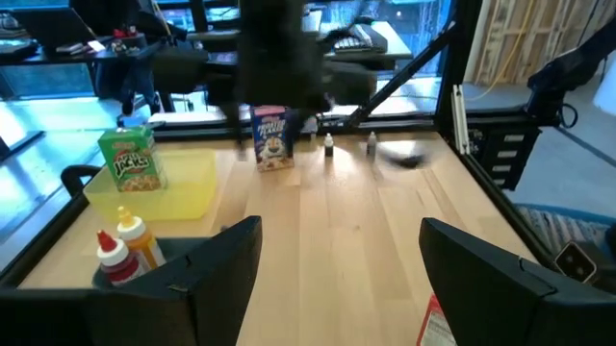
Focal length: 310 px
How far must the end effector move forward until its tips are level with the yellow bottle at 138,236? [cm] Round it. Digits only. 23
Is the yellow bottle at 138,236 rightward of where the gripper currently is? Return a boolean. false
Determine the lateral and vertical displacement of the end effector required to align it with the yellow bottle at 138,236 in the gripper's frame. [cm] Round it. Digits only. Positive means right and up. [-22, -14]
